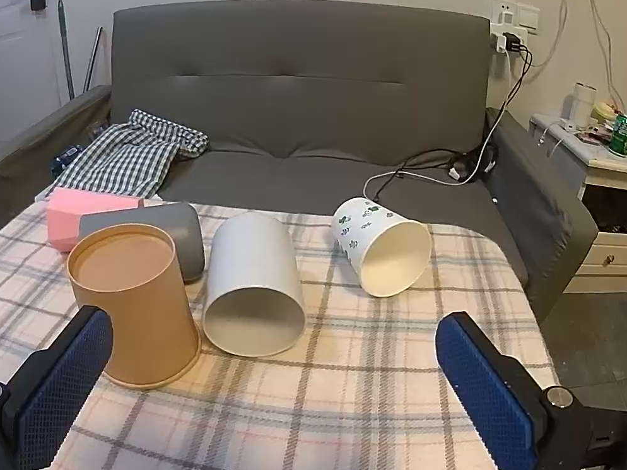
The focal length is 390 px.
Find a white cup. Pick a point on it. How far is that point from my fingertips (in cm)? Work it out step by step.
Where the fingertips would meet: pixel (279, 306), depth ~ 12.9 cm
White cup: pixel (386, 248), depth ~ 33.7 cm
Ahead = object depth - fingertip depth = 33.7 - 12.9 = 20.8 cm
Right of the fingertips ~ 9.8 cm
Down from the fingertips ~ 0.8 cm
Distance = sqrt(ahead**2 + right**2 + down**2) = sqrt(20.8**2 + 9.8**2 + 0.8**2) = 23.0 cm
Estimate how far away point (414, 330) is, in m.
0.286
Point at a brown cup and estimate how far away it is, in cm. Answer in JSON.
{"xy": [123, 269], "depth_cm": 22.8}
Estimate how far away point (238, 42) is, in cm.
104.9
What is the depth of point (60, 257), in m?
0.363
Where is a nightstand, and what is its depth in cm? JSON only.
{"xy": [610, 183], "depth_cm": 74.9}
